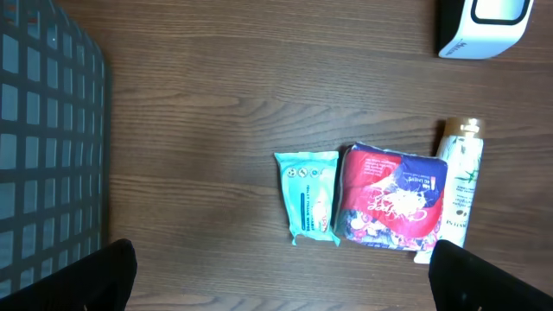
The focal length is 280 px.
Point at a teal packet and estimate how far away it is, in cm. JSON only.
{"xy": [308, 168], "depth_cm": 38.0}
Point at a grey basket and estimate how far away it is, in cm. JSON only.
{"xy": [54, 113], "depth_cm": 25.5}
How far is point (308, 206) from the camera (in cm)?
37.0
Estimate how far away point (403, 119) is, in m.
0.414
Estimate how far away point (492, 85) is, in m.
0.421
